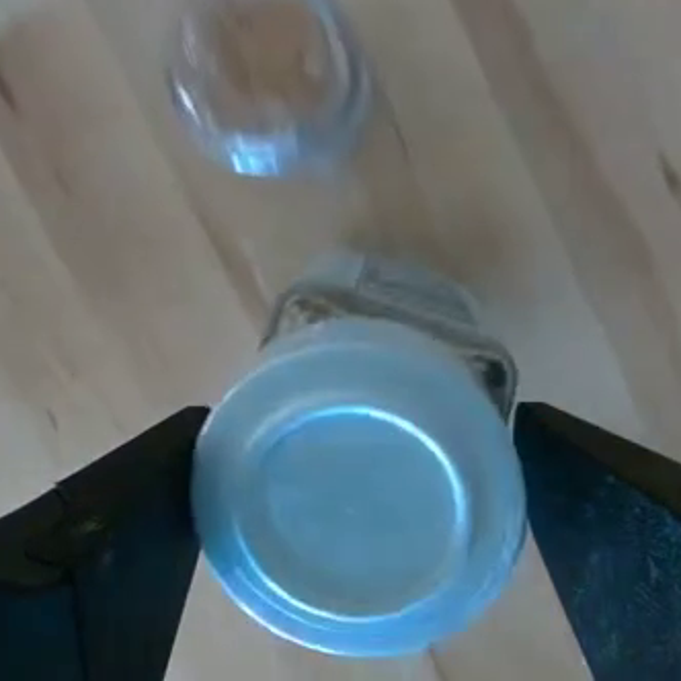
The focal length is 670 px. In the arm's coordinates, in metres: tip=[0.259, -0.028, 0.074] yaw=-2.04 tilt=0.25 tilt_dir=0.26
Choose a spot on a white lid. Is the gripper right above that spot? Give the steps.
White lid: at (359, 497)
Going straight down, the gripper lands at: (369, 432)
Error right in the image ≈ 0.001 m
Error up in the image ≈ 0.000 m
Image right, in the arm's axes = (cos(yaw), sin(yaw)) = (cos(-2.04), sin(-2.04)) = (-0.452, -0.892)
Image up, in the arm's axes = (-sin(yaw), cos(yaw)) = (0.892, -0.452)
Move = error right · image right + error up · image up = 0.001 · (-0.452, -0.892) + 0.000 · (0.892, -0.452) = (0.000, -0.001) m
Target = tip + move = (0.259, -0.028) + (0.000, -0.001) = (0.259, -0.029) m
Length of the move = √(0.000² + (-0.001)²) = 0.001 m
Lined up (within 0.02 m)? 0.001 < 0.02, so yes
